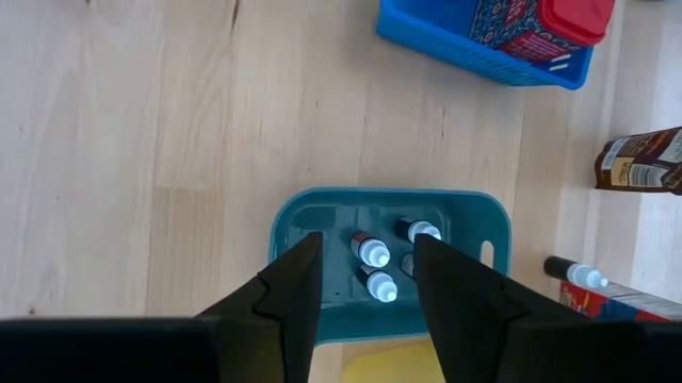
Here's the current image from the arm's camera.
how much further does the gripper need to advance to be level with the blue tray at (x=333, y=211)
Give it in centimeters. 13.9
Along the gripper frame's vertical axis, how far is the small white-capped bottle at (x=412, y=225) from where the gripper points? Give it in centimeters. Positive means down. 5.1
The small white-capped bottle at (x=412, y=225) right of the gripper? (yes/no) yes
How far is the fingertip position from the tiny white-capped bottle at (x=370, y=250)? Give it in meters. 0.119
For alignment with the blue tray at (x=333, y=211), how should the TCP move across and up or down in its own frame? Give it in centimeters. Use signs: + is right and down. (-1.6, 4.9)
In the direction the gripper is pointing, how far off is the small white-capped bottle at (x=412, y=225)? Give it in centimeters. 12.0
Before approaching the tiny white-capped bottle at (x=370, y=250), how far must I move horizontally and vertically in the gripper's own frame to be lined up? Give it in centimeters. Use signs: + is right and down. (0.9, 6.0)
